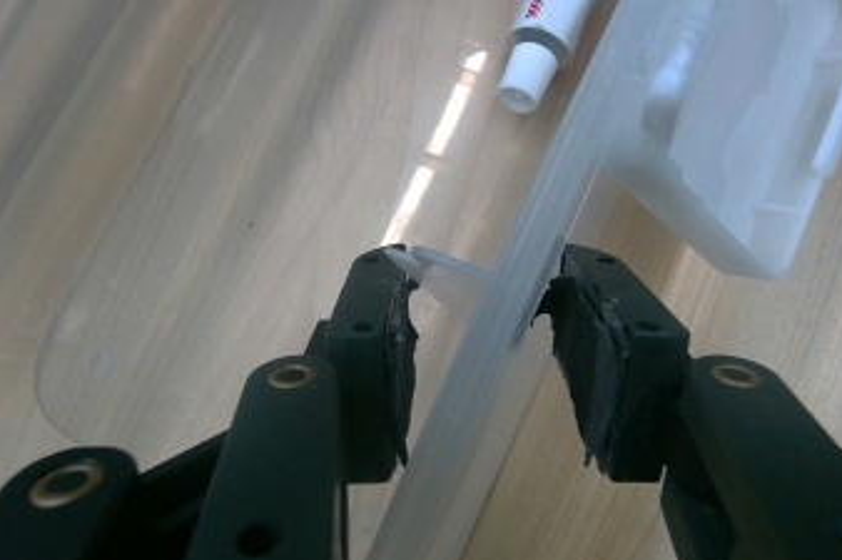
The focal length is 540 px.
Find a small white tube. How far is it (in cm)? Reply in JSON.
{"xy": [536, 31], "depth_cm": 16.1}
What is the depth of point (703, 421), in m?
0.062
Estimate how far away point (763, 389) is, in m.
0.065
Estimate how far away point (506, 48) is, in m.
0.171
